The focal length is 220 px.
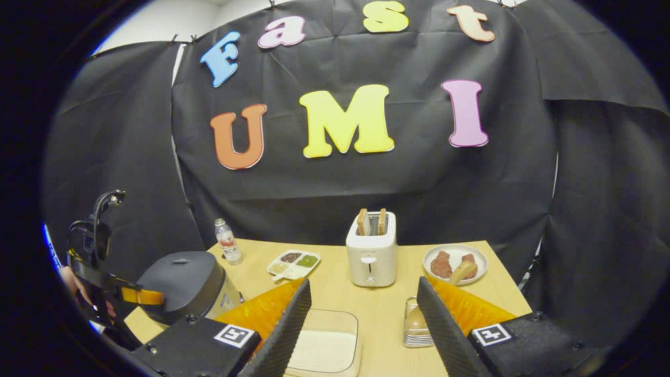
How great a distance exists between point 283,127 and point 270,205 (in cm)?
38.0

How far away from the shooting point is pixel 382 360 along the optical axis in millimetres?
288

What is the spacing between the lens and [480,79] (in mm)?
637

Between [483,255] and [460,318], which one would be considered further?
[483,255]

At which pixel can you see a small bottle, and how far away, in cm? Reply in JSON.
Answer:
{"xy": [225, 241], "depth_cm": 68.0}

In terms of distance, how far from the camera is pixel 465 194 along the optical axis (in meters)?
0.761

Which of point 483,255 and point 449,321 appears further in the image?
point 483,255

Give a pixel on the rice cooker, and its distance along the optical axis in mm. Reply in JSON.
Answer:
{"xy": [189, 284], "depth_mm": 318}

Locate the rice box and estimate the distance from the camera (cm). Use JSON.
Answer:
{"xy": [326, 348], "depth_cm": 33.0}

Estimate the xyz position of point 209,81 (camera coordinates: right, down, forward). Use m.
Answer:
(-0.644, -0.601, 0.820)

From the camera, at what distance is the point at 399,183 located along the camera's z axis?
0.813 metres

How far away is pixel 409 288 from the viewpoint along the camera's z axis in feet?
1.658

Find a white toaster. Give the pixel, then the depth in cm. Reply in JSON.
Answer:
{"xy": [372, 253], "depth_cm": 50.3}

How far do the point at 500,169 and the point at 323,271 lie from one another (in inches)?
32.09

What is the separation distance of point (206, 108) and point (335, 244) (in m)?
0.959

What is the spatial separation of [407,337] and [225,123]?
108.3 centimetres

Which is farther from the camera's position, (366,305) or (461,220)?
(461,220)

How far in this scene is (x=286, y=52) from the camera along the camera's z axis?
2.515ft

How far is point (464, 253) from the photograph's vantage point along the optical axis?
0.585 meters

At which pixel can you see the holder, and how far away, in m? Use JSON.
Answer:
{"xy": [414, 324], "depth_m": 0.312}

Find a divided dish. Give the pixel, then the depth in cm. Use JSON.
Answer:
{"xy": [293, 264], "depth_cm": 68.9}

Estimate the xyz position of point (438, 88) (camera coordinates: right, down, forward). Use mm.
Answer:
(395, -461, 710)

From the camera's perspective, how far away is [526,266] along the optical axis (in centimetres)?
70.8
